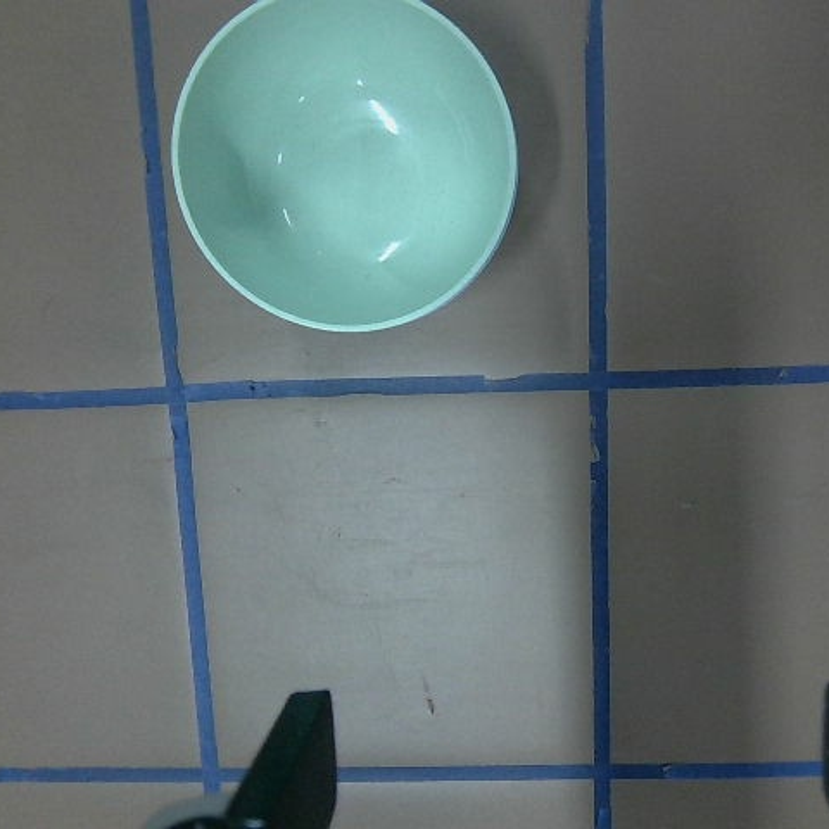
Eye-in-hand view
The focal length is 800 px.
1. Estimate how far the green bowl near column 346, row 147 sits to the left or right of the gripper tips.
0.102 m left.
2. How much higher or lower than the tool line is the green bowl, as seen by the wrist camera?
0.169 m up.
3. How deep is the green bowl relative to the fingertips, in the gripper's pointing direction?
0.284 m.
